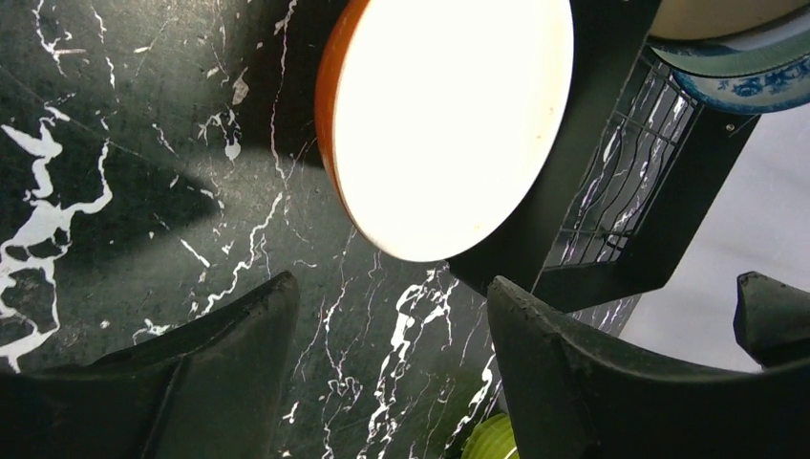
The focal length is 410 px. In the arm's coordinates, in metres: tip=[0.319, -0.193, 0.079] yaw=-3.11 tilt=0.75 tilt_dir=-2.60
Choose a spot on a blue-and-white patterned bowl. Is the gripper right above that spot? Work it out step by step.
Blue-and-white patterned bowl: pixel (769, 91)
Going straight down, the gripper lands at: (306, 217)
Gap right in the picture ≈ 0.314 m
Gap up in the picture ≈ 0.031 m
Picture right, in the arm's axes = (cos(yaw), sin(yaw)) = (cos(-3.11), sin(-3.11)) = (-1.000, -0.032)
Picture up, in the arm's axes = (-sin(yaw), cos(yaw)) = (0.032, -1.000)
Move = gap right × picture right + gap up × picture up = 0.314 × (-1.000, -0.032) + 0.031 × (0.032, -1.000) = (-0.313, -0.041) m
New position = tip + move = (0.319, -0.193) + (-0.313, -0.041) = (0.006, -0.234) m
Distance to move = √((-0.313)² + (-0.041)²) = 0.316 m
Lined up (within 0.02 m)? 0.316 ≥ 0.02, so no
